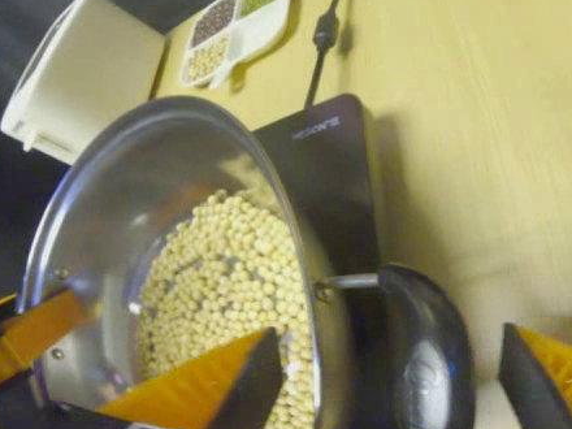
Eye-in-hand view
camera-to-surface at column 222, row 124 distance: 179 mm
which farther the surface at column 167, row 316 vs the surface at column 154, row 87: The surface at column 154, row 87
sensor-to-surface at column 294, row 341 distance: 197 mm
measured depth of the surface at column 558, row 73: 201 mm
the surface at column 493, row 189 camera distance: 211 mm
